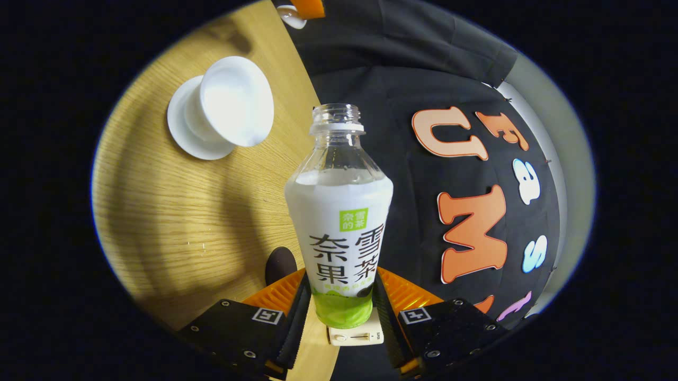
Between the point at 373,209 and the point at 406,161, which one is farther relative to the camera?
the point at 406,161

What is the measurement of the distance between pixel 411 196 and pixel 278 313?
529 millimetres

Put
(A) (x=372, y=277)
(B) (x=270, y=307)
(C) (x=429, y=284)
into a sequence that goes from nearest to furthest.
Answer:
(B) (x=270, y=307), (A) (x=372, y=277), (C) (x=429, y=284)

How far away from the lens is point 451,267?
426 millimetres

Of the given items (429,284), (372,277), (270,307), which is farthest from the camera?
(429,284)

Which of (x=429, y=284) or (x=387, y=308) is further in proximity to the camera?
(x=429, y=284)

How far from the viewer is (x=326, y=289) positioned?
0.100 meters

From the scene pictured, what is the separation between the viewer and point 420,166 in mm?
527

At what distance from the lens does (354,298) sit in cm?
10.2

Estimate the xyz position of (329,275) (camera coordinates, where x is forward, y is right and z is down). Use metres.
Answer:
(0.093, -0.007, 0.056)

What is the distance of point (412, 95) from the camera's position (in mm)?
544

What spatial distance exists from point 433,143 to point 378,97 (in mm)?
306

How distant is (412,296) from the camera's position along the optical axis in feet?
0.277

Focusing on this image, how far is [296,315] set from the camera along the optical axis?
72 mm

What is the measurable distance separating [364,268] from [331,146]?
0.083 metres

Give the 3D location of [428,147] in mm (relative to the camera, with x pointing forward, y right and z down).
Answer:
(525, 312, -191)

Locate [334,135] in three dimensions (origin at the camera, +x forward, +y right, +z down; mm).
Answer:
(84, -3, -35)

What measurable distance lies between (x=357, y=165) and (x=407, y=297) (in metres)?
0.097

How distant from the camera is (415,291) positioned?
89 mm

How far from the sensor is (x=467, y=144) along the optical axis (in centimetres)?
49.2

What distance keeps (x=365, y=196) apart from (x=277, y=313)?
84 mm
